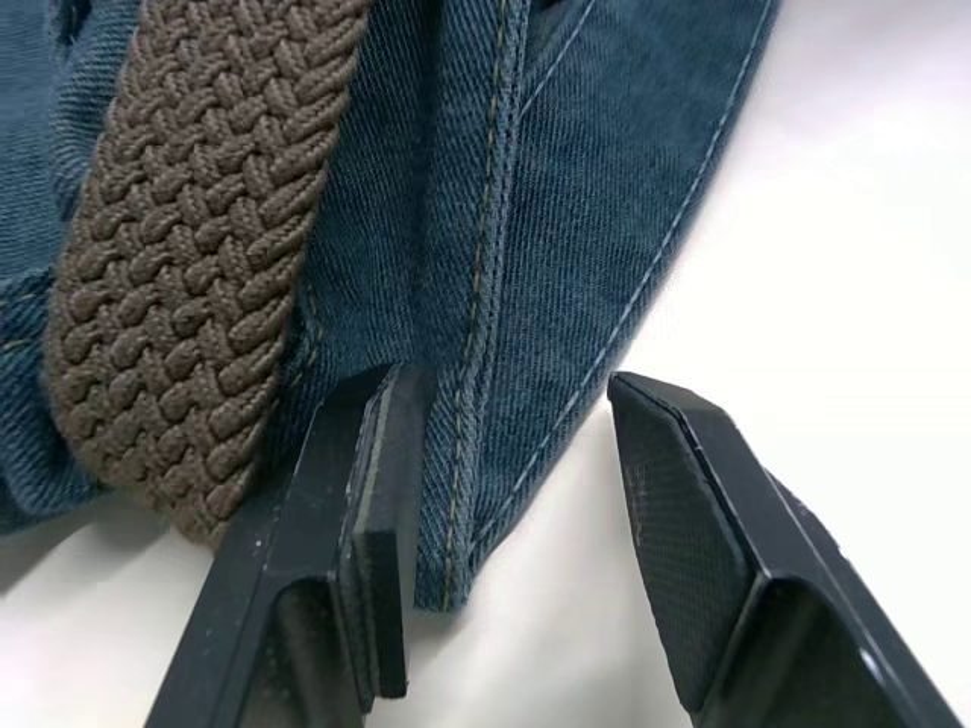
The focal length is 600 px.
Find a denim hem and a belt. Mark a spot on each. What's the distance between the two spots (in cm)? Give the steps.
Denim hem: at (578, 196), depth: about 11.0 cm
Belt: at (181, 228), depth: about 7.0 cm
Gap in the image plane: about 5.5 cm
Depth gap = 11.0 - 7.0 = 4.0 cm
Total distance = sqrt(gap in the image plane^2 + depth gap^2) = sqrt(5.5^2 + 4.0^2) = 6.8 cm
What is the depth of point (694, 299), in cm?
12.1
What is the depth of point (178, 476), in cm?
7.1
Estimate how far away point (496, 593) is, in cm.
10.0
